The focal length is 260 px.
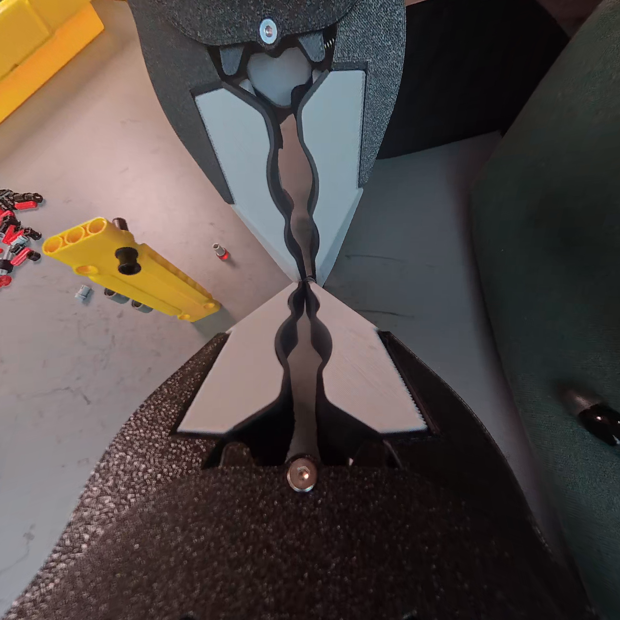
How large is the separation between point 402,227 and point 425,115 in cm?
7.6

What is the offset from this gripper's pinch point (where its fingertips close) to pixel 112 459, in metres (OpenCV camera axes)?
(-0.045, 0.049, -0.093)

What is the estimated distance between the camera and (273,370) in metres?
0.081

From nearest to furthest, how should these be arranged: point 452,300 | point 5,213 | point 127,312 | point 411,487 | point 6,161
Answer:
point 411,487, point 452,300, point 127,312, point 5,213, point 6,161

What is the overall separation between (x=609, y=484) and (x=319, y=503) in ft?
0.410

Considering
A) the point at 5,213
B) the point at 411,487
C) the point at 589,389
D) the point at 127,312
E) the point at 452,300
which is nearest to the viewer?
the point at 411,487

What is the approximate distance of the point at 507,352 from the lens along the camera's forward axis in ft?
0.442

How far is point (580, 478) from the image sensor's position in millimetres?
105

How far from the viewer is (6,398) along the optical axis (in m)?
0.170

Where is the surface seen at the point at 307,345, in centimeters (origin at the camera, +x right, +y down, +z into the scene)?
(-0.1, 2.2, 15.8)

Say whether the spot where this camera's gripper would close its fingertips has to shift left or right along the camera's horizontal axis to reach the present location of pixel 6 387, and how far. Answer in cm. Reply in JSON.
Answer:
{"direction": "left", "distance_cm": 20.0}

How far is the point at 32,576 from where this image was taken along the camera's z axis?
13.8cm

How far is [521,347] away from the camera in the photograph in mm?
129

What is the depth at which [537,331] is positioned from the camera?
12.2 cm

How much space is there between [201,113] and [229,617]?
13.9cm

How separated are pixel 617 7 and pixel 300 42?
0.429 ft

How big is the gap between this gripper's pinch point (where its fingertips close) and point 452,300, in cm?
8.6

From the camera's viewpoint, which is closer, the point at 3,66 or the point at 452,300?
the point at 452,300

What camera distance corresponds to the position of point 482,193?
0.155 m

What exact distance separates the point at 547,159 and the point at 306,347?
0.489 ft

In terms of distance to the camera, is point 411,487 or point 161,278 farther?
point 161,278

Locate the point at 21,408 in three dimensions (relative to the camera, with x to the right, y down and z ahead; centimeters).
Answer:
(-18.4, 6.3, 16.7)

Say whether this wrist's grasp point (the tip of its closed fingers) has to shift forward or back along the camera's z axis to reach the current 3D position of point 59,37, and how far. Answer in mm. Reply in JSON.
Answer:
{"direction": "forward", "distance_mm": 98}

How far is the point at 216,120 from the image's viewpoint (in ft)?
0.334

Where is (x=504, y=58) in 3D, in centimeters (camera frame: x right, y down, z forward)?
(13.2, -17.1, 17.7)

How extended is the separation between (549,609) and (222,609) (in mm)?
47
